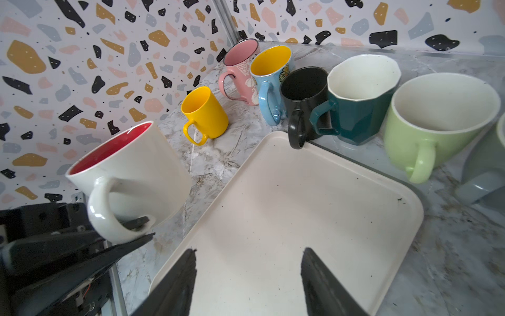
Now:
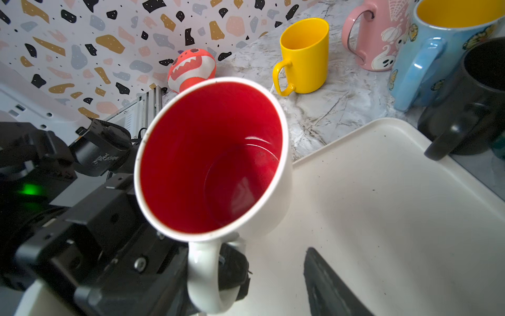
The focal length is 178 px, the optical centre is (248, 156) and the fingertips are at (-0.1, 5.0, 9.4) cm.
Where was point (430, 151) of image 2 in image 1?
[290, 144]
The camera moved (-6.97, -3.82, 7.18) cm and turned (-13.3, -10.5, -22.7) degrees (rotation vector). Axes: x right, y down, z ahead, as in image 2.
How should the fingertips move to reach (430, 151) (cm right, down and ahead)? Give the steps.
Same point in image 1: (290, 144)
Lens distortion: small
With the camera's turn undone = (290, 144) rotated by (13.3, 10.5, 22.7) degrees = (338, 126)
Disparity in x = 338 - 430 = -92 px
Pixels from centre = 338 - 248 = 90 px
Depth = (focal length * move right - pixels from centre * move ahead) / disparity = (178 * (-6.97) - 90 * 7.18) / (-92) = (-1240.66 - 646.2) / (-92) = -1886.86 / (-92) = 20.5 cm
Right of the camera ≈ 21.1 cm
Down from the camera ≈ -0.5 cm
From the fingertips = (right, down, depth) - fingertips = (21.1, -0.5, 20.5) - (-0.1, 5.0, 9.4) = (21.2, -5.5, 11.1) cm
Between the fingers? no
